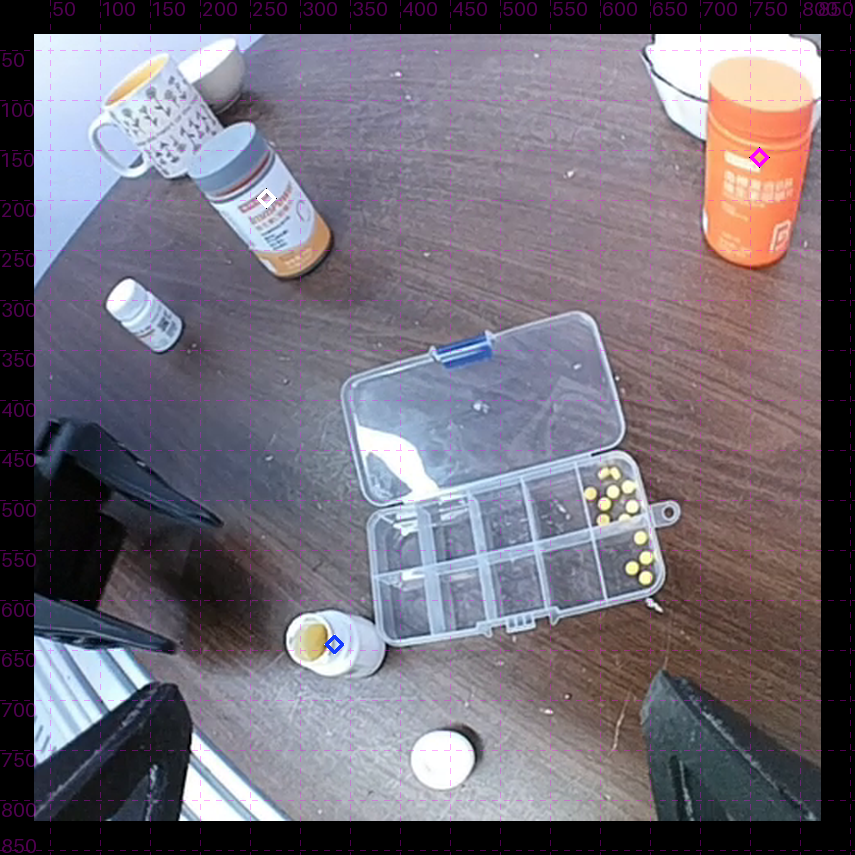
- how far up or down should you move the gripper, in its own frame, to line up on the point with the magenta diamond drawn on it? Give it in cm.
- up by 11.8 centimetres
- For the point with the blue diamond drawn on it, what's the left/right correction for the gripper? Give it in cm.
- left by 3.1 centimetres
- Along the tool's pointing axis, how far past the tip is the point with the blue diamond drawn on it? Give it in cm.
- 9.5 centimetres
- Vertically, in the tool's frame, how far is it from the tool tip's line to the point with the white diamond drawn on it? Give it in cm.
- up by 8.7 centimetres
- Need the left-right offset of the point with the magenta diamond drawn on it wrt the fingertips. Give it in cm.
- right by 15.6 centimetres
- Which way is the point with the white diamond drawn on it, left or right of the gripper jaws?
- left
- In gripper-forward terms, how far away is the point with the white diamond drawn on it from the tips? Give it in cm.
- 28.8 centimetres
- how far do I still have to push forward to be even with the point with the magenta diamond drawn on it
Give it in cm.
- 16.6 centimetres
